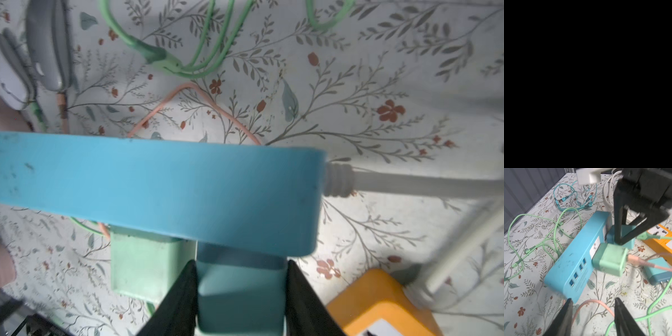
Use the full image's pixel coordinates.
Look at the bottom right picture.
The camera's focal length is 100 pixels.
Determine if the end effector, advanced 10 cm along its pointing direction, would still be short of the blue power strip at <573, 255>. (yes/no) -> No.
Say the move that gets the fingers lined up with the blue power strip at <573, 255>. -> 2.6 cm left, 1.4 cm up.
